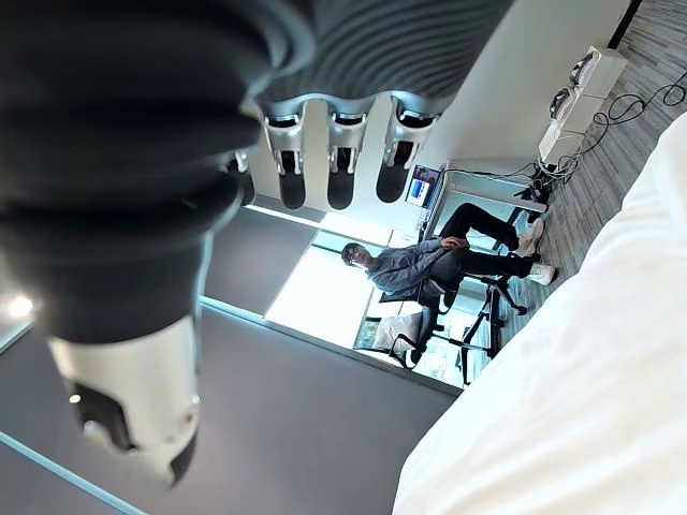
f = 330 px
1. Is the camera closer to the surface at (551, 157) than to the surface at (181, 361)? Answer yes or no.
No.
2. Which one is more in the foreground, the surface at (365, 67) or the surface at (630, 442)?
The surface at (365, 67).
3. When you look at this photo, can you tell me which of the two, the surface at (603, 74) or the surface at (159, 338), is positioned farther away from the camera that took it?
The surface at (603, 74).
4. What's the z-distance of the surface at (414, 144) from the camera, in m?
About 0.141 m.
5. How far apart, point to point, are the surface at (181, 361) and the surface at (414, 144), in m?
About 0.120 m.
